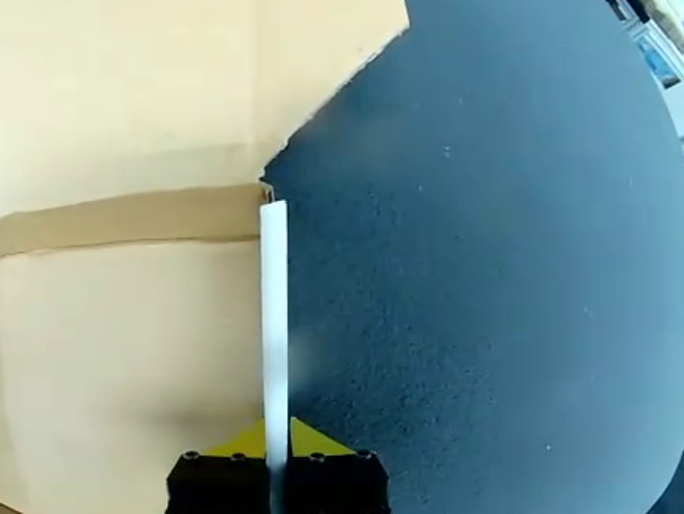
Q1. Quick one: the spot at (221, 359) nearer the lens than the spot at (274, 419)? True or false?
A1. false

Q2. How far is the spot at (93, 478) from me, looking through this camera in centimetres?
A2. 7.8 cm

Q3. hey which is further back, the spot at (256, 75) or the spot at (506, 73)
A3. the spot at (506, 73)

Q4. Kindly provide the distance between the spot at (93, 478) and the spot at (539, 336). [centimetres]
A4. 19.4 cm

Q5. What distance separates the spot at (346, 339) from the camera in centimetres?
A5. 11.1 cm

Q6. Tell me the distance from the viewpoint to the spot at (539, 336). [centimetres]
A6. 12.7 cm

